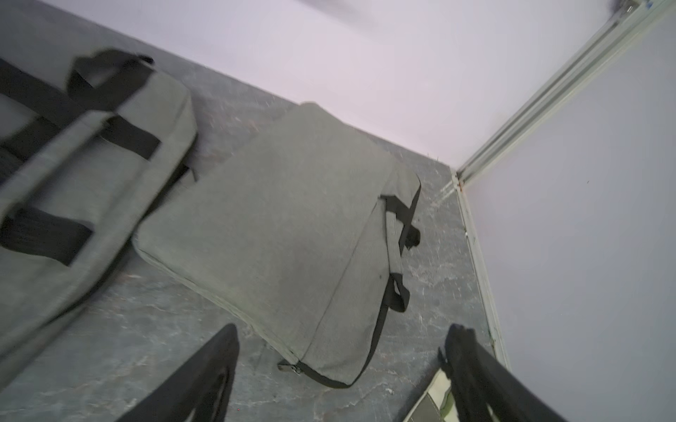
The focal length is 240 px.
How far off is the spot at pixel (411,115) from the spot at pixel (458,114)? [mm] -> 107
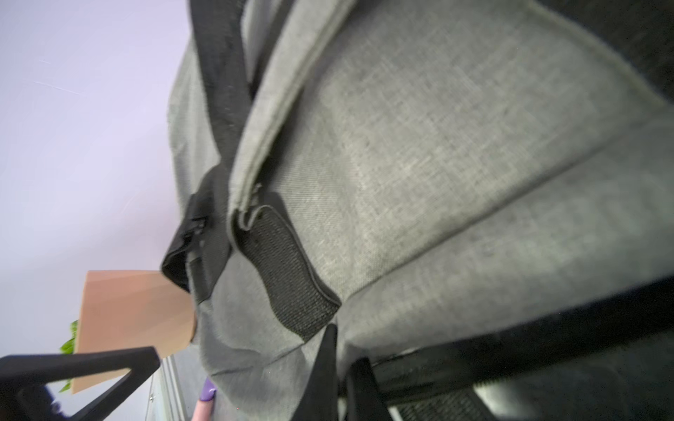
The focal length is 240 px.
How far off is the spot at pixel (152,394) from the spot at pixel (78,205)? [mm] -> 398
